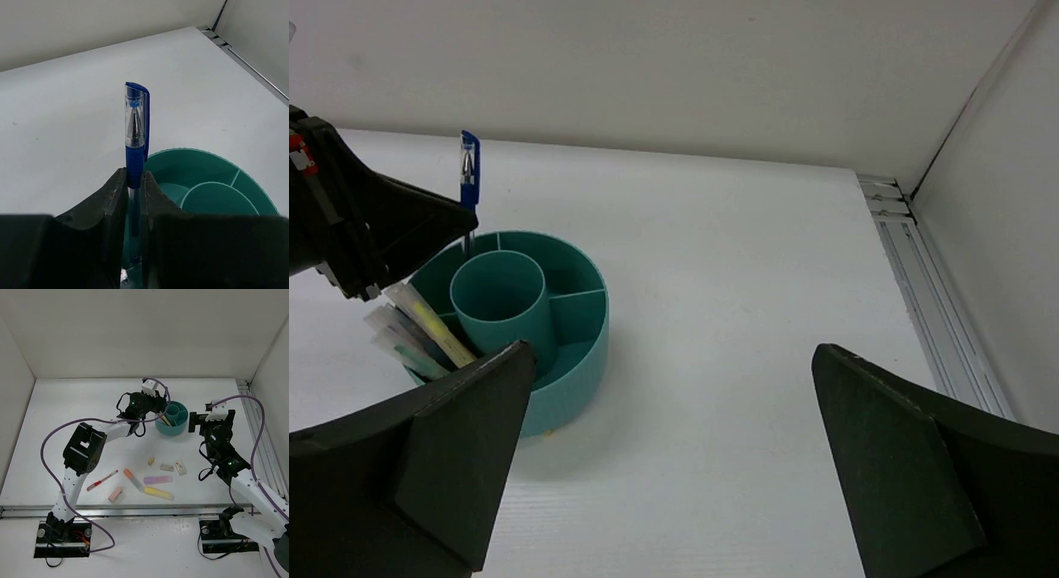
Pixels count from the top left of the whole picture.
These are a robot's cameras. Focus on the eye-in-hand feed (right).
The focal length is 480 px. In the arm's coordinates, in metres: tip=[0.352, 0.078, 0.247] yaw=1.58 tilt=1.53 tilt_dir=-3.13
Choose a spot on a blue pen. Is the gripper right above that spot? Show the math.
Blue pen: pixel (467, 166)
Going straight down, the gripper lands at: (638, 527)
Offset right in the image ~ -0.136 m
Offset up in the image ~ 0.194 m
Image right, in the arm's axes = (cos(yaw), sin(yaw)) = (cos(1.58), sin(1.58)) = (-0.009, 1.000)
Image up, in the arm's axes = (-sin(yaw), cos(yaw)) = (-1.000, -0.009)
Move = offset right * image right + offset up * image up = -0.136 * (-0.009, 1.000) + 0.194 * (-1.000, -0.009) = (-0.193, -0.138) m
New position = tip + move = (0.352, 0.078) + (-0.193, -0.138) = (0.159, -0.060) m
Distance to move = sqrt((-0.193)**2 + (-0.138)**2) = 0.237 m
Lined up (within 0.02 m)? 0.237 >= 0.02, so no
